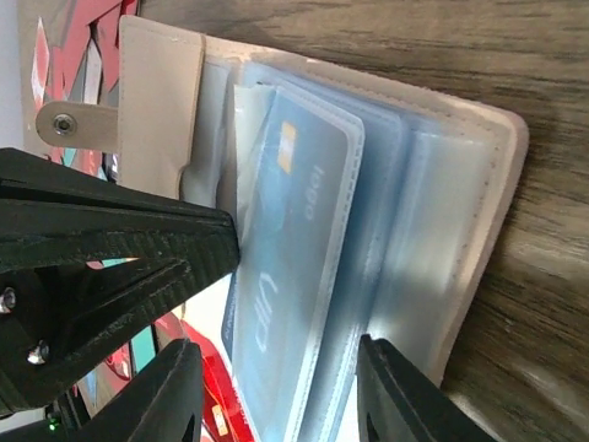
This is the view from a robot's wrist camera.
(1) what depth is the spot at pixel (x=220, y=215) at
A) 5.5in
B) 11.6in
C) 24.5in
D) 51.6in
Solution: A) 5.5in
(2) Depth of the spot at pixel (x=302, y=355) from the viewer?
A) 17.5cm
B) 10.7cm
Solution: B) 10.7cm
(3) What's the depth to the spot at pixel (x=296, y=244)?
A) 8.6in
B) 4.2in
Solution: B) 4.2in
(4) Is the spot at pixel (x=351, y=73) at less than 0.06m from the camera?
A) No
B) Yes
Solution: A) No
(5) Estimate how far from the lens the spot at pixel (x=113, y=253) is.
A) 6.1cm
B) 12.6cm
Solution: B) 12.6cm
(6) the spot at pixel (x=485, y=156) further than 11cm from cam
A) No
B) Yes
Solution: A) No
